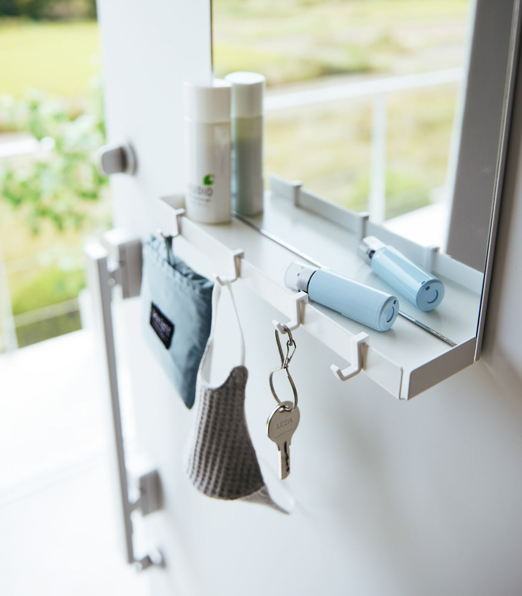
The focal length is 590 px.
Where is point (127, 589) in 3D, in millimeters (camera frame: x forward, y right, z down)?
(1400, -315, 691)

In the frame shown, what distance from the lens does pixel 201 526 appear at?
0.97m

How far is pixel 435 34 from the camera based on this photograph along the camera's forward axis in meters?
0.44

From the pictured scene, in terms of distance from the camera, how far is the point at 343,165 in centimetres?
57

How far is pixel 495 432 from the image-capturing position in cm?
46

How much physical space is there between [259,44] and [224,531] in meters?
0.69

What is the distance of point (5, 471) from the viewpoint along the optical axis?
1.64m

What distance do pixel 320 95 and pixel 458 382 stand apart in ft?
0.98

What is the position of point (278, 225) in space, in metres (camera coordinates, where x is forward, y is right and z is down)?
(0.62, 0.02, -0.08)

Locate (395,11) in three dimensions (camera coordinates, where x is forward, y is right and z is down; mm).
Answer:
(471, 107, -228)

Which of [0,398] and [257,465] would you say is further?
[0,398]

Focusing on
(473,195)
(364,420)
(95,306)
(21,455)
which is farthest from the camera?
(21,455)

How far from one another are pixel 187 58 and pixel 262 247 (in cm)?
26

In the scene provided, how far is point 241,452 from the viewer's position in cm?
65

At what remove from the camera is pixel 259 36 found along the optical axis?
2.03 ft

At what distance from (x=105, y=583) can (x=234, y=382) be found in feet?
3.46

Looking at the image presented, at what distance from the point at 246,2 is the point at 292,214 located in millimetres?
225

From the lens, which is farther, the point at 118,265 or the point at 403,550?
the point at 118,265

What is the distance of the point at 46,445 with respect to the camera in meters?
1.72

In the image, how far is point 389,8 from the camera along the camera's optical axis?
18.7 inches

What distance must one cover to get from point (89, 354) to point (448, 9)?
1850 millimetres

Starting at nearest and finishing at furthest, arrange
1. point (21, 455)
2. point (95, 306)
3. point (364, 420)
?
point (364, 420) < point (95, 306) < point (21, 455)

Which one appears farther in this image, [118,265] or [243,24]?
[118,265]
